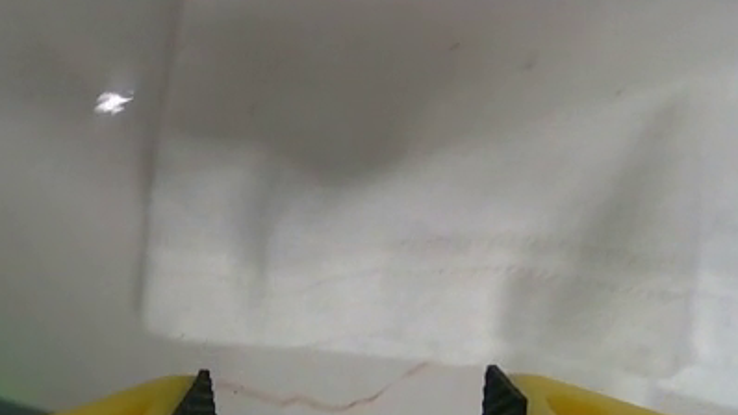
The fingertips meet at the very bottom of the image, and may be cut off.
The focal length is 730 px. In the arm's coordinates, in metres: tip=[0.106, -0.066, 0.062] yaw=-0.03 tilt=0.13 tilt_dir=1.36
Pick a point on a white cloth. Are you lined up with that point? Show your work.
White cloth: at (636, 171)
Going straight down, the gripper lands at: (339, 235)
Error right in the image: about 0.057 m
Error up in the image: about 0.013 m
Image right, in the arm's axes = (cos(yaw), sin(yaw)) = (cos(-0.03), sin(-0.03)) = (1.000, -0.030)
Image up, in the arm's axes = (-sin(yaw), cos(yaw)) = (0.030, 1.000)
Move = error right * image right + error up * image up = 0.057 * (1.000, -0.030) + 0.013 * (0.030, 1.000) = (0.057, 0.011) m
Target = tip + move = (0.106, -0.066) + (0.057, 0.011) = (0.163, -0.055) m
Length of the move = sqrt(0.057^2 + 0.011^2) = 0.058 m
Lined up (within 0.02 m)? 0.058 >= 0.02, so no
